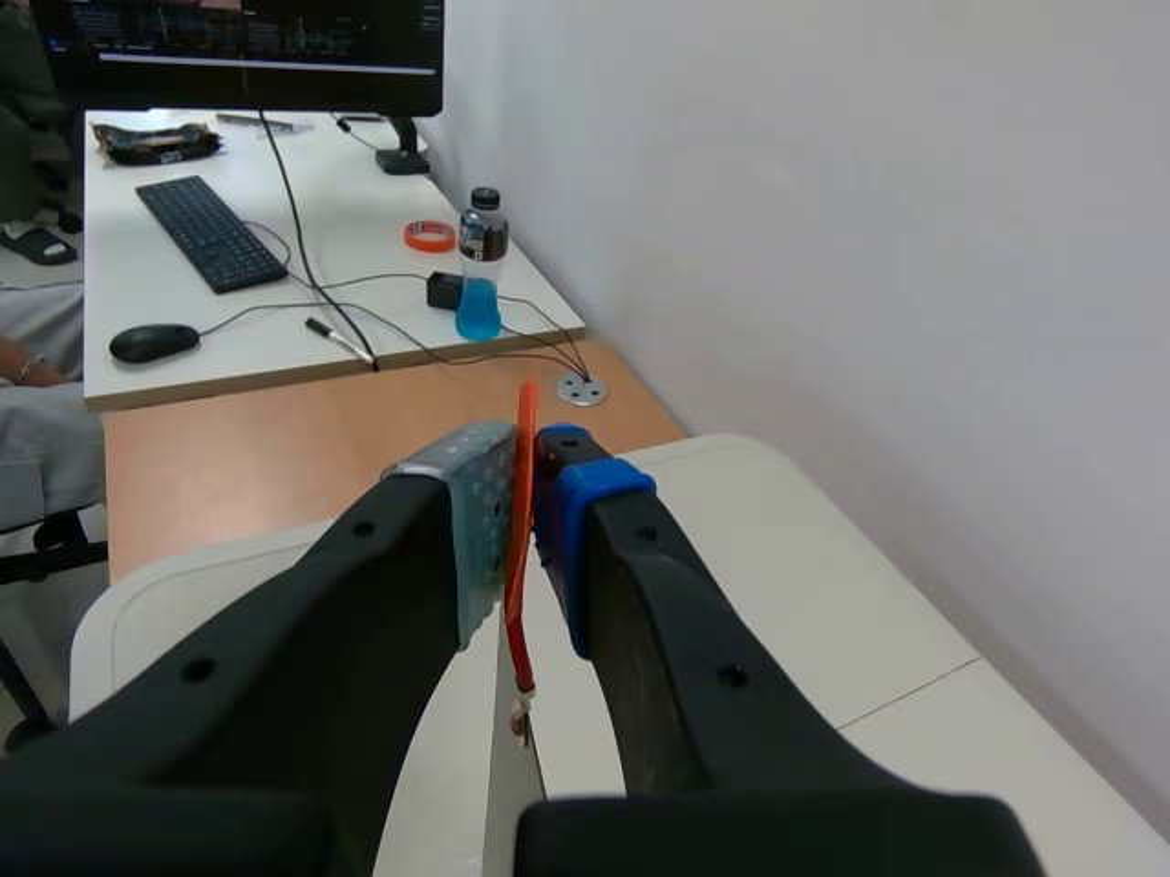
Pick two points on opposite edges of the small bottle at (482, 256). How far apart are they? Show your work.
Physical size ~ 22.2 cm
Opposite edges: (479, 340), (486, 189)
Size in pixels = sqrt((486 - 479)**2 + (340 - 189)**2) = 151 px
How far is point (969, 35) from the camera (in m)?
0.556
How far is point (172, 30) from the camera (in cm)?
107.7
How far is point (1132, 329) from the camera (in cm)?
50.2
